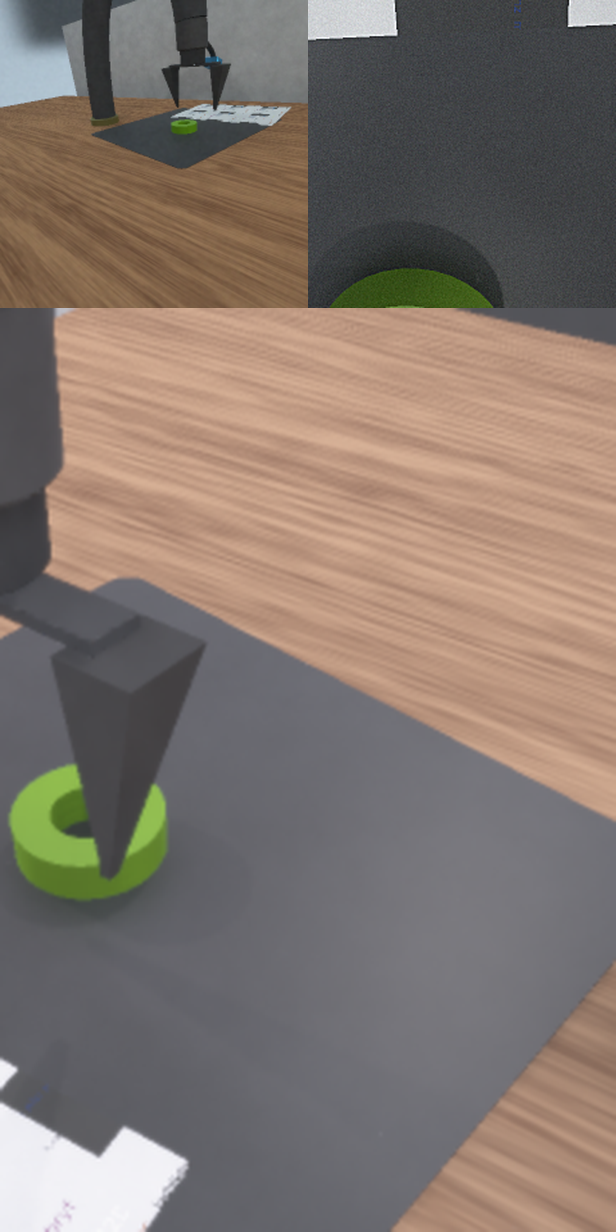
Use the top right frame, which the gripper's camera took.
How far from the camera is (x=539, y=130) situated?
0.141 metres

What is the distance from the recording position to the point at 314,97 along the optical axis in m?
0.136

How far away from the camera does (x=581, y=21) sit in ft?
0.431

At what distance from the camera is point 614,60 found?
0.135m

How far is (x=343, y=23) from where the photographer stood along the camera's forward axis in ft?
0.424
